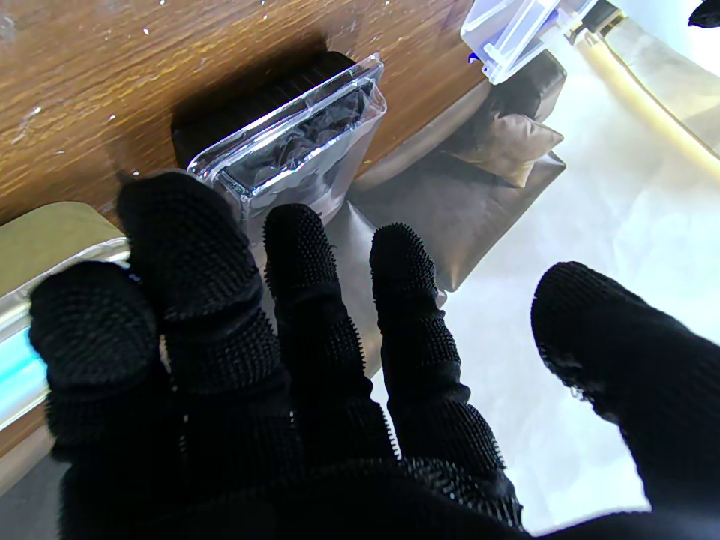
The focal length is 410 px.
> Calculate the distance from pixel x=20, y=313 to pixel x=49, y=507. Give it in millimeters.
About 361 mm
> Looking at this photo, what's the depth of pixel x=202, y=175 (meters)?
About 0.204 m
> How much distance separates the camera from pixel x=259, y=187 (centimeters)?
About 22.8 cm
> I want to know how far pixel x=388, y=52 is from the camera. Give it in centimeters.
About 35.2 cm
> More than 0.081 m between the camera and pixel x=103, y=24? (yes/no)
Yes
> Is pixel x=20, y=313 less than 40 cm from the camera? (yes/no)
Yes
